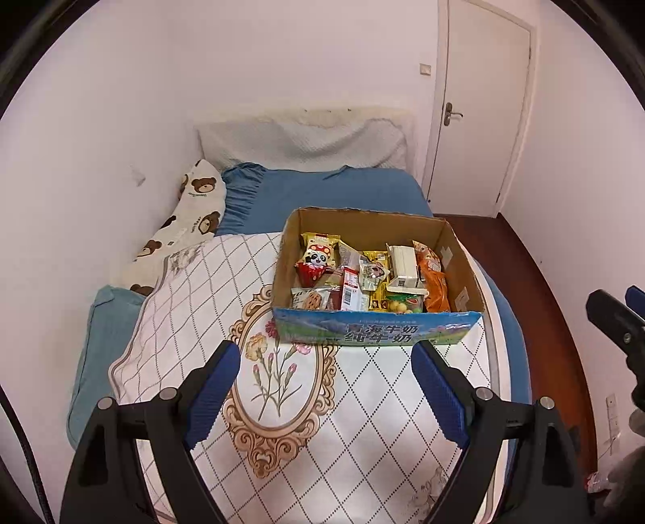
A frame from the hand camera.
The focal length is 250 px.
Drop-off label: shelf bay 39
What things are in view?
In view are a bed, a bear-print pillow, a quilted cover, a cardboard box of colourful packets, a white door and a gripper.

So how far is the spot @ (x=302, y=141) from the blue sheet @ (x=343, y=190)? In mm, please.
451mm

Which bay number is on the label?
Bay 39

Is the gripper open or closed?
The gripper is open, with its two jaws apart.

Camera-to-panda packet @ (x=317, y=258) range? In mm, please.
Around 478mm.

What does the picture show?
A gripper faces an open cardboard box of packaged items on a bed in a small white-walled room.

